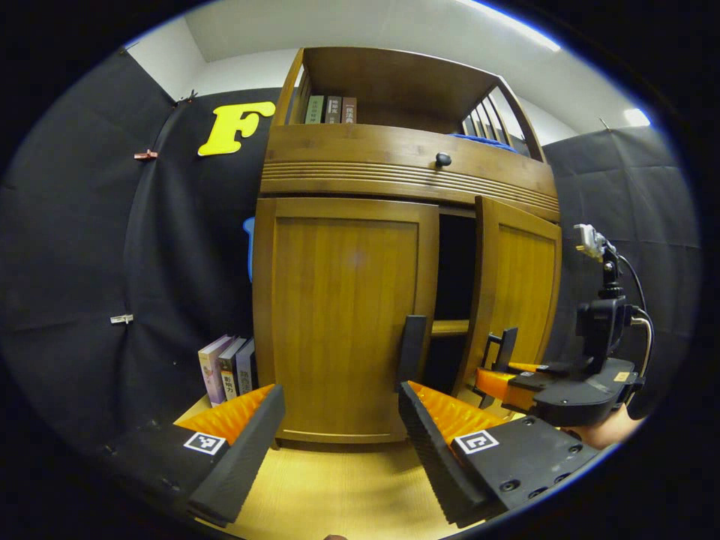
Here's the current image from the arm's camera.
Question: What's the extra depth of the surface at [271, 113] beyond the surface at [343, 115]? Answer in a sentence.
Answer: Taking the surface at [343, 115] as the reference, the surface at [271, 113] is farther away by 17.7 centimetres.

Question: need distance the surface at [316, 224] to the surface at [182, 372]
Answer in a sentence.
Answer: A straight line from the surface at [316, 224] to the surface at [182, 372] would be 97.6 centimetres long.

Question: Let me know the depth of the surface at [182, 372]. Answer in a sentence.
Answer: As far as I can tell, the surface at [182, 372] is 73.0 centimetres from the camera.

Question: how far between the surface at [218, 115] and the surface at [343, 115]
Answer in a sentence.
Answer: distance from the surface at [218, 115] to the surface at [343, 115] is roughly 60.9 centimetres

Question: In terms of distance to the camera, which is greater: the surface at [316, 224] or the surface at [218, 115]? Answer in a sentence.
Answer: Of the pair the surface at [316, 224] and the surface at [218, 115], the one farther out is the surface at [218, 115].

